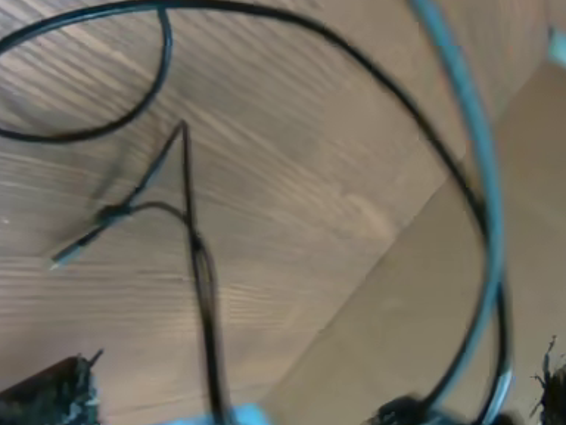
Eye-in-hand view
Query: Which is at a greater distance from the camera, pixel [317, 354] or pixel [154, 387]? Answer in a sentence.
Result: My answer is pixel [317, 354].
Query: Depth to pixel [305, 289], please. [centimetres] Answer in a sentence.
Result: The depth is 72.6 centimeters.
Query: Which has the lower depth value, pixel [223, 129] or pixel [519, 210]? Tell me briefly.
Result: Pixel [223, 129], it seems.
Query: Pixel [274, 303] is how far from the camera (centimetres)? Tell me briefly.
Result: Maybe 68.9 centimeters.
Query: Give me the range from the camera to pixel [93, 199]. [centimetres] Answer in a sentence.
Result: It's about 38.2 centimeters away.
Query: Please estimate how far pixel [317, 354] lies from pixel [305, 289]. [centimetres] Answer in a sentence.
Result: I'd say 21.8 centimeters.
